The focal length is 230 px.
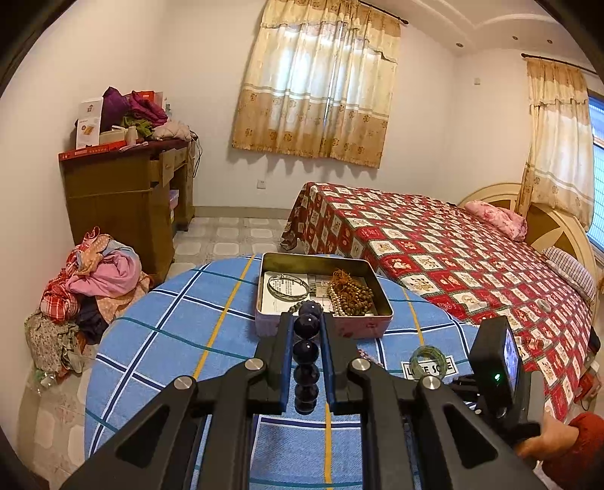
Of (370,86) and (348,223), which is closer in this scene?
(348,223)

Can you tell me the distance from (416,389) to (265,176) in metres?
2.224

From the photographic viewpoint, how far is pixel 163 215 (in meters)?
1.090

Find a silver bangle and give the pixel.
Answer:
(287, 288)

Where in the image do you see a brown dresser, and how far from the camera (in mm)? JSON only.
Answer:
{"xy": [125, 196], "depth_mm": 819}

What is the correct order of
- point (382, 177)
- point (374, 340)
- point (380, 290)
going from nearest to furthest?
1. point (374, 340)
2. point (380, 290)
3. point (382, 177)

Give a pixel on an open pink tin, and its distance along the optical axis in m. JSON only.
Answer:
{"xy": [358, 327], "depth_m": 0.311}

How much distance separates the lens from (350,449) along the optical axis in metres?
0.177

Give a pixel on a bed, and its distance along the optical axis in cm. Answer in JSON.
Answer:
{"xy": [453, 256], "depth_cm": 67.8}

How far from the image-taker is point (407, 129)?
208.0 cm

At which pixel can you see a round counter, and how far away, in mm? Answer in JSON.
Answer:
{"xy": [170, 339], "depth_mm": 254}

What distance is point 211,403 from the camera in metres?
0.063

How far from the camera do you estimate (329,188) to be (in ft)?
4.066

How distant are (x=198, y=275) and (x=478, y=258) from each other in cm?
95.9

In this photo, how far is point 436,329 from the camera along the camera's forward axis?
0.337m

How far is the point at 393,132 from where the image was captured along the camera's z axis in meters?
2.078

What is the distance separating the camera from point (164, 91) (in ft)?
4.464

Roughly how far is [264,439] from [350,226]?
73.0 cm

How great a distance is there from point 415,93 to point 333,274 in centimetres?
265.6

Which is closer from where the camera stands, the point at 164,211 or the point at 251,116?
the point at 164,211

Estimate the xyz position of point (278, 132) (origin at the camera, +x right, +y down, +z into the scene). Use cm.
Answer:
(-23.1, -113.0, 183.3)

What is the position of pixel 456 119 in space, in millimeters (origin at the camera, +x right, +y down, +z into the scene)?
(1857, -1712, 1980)
